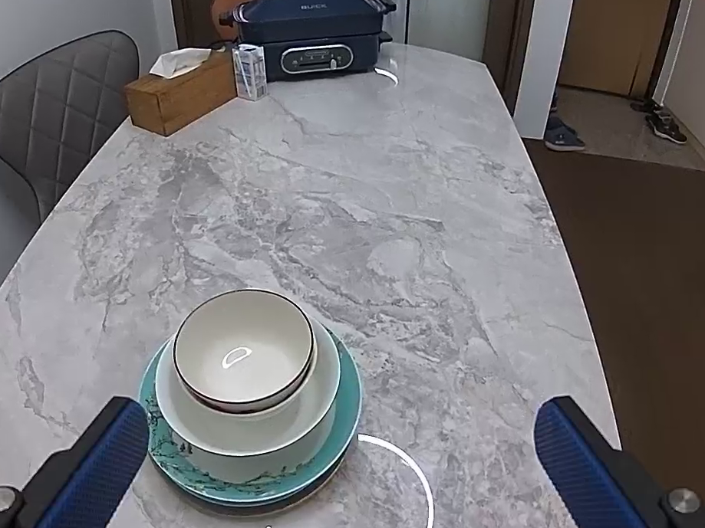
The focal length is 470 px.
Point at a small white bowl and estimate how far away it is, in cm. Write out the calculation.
Location: (242, 351)
Endpoints: (180, 376), (310, 325)
Apparent span = √((310 − 180)² + (376 − 325)²) = 140 px
True span ≈ 11.9 cm
Depth = focal length × true span / apparent span = 470 × 11.9 / 140 = 40.0 cm
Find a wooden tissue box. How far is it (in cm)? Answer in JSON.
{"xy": [161, 106], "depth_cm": 81.0}
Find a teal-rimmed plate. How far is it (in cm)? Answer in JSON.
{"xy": [268, 490], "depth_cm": 36.7}
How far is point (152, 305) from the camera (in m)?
0.56
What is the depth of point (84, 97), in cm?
101.3
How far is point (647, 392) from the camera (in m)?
1.24
